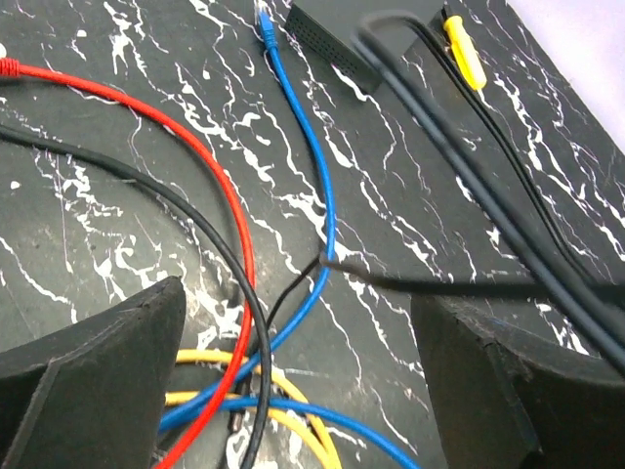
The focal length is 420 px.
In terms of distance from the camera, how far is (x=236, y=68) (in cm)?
33.8

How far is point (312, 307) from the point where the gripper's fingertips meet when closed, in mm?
147

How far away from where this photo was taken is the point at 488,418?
0.296 feet

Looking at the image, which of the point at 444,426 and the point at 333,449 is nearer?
the point at 444,426

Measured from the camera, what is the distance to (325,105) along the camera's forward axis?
1.180 feet

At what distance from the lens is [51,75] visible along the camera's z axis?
27.5 cm

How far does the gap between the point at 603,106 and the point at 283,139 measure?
426mm

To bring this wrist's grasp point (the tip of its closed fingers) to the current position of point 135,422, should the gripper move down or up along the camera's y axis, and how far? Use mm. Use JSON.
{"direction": "down", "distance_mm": 29}

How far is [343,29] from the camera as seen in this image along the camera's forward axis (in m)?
0.362

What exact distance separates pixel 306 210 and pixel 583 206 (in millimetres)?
313

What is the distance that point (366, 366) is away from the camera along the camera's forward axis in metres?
0.293

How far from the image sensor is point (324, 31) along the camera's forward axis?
35.7cm

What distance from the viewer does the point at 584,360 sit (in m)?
0.083

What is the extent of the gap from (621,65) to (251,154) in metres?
0.461

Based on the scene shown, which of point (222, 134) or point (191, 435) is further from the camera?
point (222, 134)

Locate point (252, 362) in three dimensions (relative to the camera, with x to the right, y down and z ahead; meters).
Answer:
(-0.036, 0.076, 0.248)

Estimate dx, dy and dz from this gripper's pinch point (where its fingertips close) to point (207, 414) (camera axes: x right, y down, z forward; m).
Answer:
(-0.051, 0.077, 0.074)

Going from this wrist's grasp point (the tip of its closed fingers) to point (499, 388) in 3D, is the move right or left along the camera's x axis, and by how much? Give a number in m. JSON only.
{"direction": "right", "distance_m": 0.043}

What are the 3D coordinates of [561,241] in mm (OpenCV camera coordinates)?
(240, 7, 411)

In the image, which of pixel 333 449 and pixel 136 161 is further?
pixel 136 161

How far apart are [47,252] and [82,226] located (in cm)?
2.5

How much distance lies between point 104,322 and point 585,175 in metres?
0.507

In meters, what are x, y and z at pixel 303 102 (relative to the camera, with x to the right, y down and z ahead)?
(-0.008, -0.110, 0.352)

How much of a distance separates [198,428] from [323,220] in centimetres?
16.6

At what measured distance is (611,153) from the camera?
49.4 centimetres

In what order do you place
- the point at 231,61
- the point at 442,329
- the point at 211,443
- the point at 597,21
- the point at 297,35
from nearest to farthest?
1. the point at 442,329
2. the point at 211,443
3. the point at 231,61
4. the point at 297,35
5. the point at 597,21

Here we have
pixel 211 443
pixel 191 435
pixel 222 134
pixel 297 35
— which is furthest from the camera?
pixel 297 35
